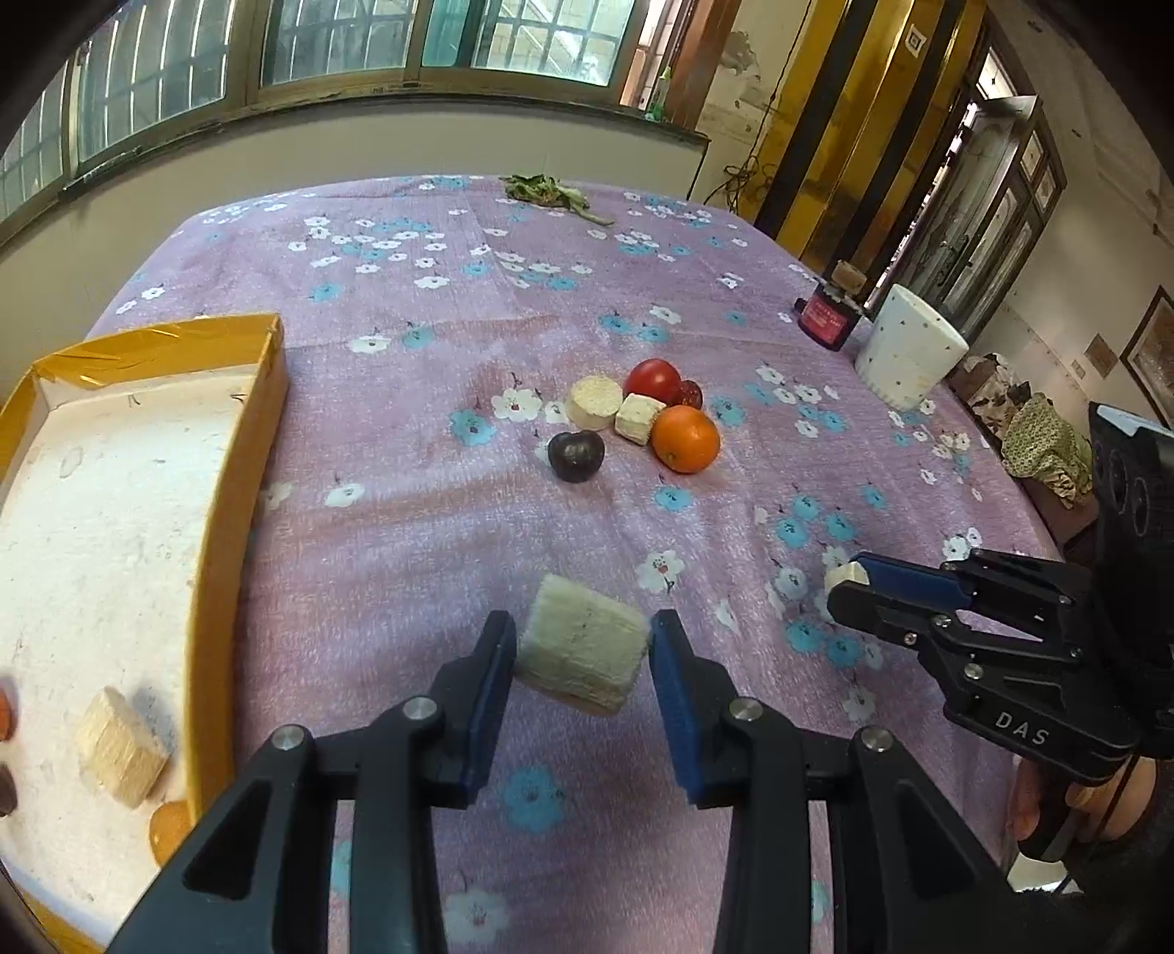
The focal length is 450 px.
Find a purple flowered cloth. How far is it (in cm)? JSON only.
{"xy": [442, 310], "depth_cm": 27.9}
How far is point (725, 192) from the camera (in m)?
1.21
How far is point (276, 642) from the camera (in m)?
0.14
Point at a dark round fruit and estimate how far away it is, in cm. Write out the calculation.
Location: (577, 455)
Opposite edges: (549, 459), (604, 455)
Size in pixels = sqrt((604 - 549)**2 + (459 - 455)**2) = 55 px
Real size ~ 2.5 cm
Depth = focal length * real size / size in pixels = 450 * 2.5 / 55 = 20.5 cm
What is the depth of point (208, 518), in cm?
11.7
